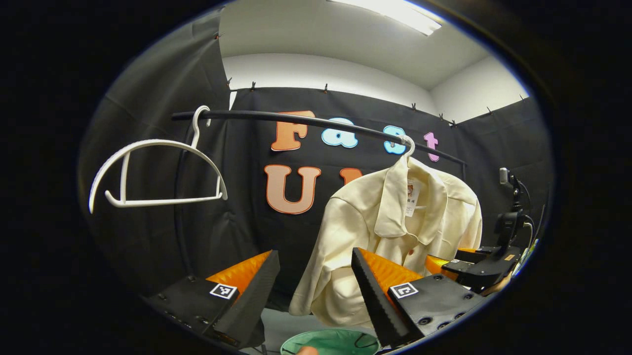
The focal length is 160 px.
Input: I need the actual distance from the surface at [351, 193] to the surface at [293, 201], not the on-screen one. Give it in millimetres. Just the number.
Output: 514
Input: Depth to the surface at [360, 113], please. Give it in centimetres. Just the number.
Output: 99.6
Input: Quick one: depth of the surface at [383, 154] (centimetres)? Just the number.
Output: 91.4
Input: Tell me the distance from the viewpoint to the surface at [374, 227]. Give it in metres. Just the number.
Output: 0.329
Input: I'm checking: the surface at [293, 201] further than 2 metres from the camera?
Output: Nope.
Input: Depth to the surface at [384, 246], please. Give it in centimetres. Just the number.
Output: 32.3
